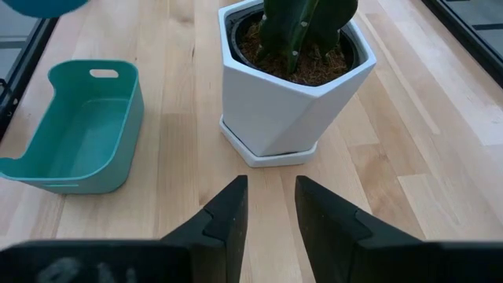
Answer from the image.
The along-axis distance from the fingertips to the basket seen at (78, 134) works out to 198mm.
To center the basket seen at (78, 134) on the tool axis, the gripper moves 224mm left and 47mm down.
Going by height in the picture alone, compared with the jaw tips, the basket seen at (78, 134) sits higher.
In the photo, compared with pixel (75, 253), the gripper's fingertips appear higher.
